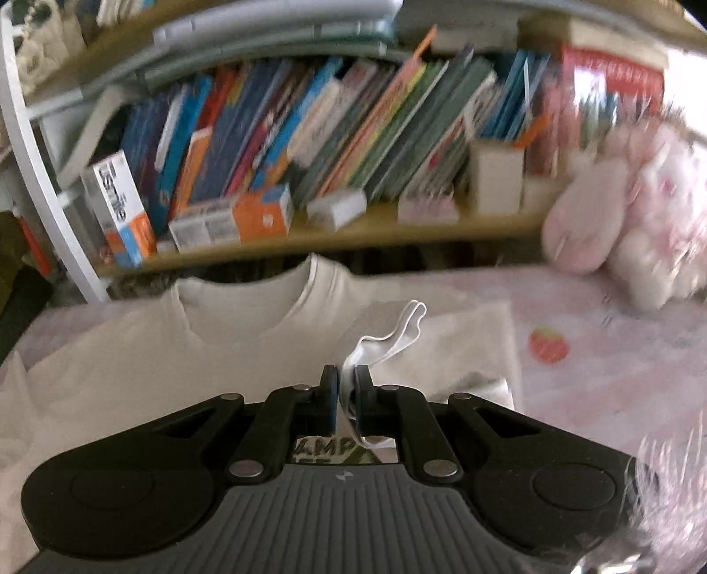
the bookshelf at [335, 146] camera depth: 0.346 metres
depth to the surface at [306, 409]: 0.087 metres
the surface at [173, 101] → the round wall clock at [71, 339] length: not in frame
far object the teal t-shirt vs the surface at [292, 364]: can't see any teal t-shirt
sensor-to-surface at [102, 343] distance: 0.316 metres
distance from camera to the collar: 0.308 metres
